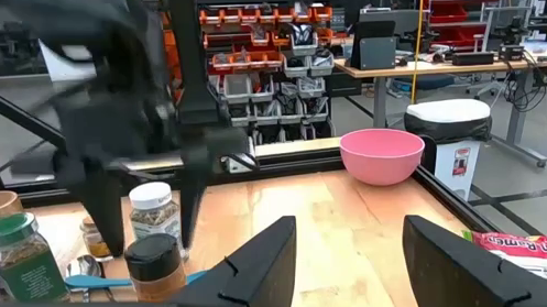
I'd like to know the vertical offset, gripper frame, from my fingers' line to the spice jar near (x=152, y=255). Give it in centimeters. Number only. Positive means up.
-12.1

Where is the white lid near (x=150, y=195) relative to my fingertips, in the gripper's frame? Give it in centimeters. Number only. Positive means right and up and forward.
(-19.9, -11.7, 27.4)

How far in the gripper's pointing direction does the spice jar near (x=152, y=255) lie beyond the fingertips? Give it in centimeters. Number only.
16.2

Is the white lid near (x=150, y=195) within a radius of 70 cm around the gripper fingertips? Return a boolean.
true

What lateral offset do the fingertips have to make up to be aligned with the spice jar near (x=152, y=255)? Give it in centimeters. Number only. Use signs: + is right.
-14.9

